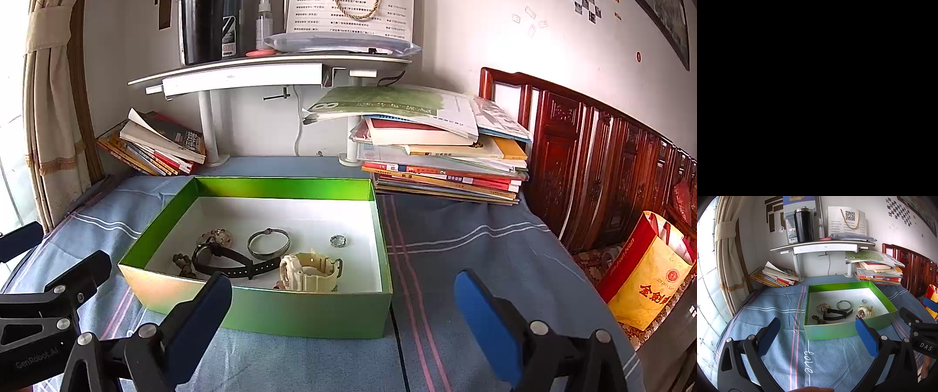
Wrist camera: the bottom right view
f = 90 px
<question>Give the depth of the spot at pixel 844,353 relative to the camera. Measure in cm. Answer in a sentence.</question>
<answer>In camera coordinates, the spot at pixel 844,353 has a depth of 19.5 centimetres.</answer>
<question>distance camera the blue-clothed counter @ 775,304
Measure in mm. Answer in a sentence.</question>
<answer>The distance between the lens and the blue-clothed counter @ 775,304 is 395 millimetres.</answer>
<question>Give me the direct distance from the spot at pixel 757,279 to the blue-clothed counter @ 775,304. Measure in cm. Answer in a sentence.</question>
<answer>A string stretched from the spot at pixel 757,279 to the blue-clothed counter @ 775,304 would measure 24.7 centimetres.</answer>
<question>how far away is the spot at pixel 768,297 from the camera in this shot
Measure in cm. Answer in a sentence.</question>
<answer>The camera is separated from the spot at pixel 768,297 by 45.0 centimetres.</answer>
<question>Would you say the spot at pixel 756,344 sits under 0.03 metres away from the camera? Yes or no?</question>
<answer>no</answer>
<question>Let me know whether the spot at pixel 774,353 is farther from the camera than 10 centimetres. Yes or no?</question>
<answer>yes</answer>
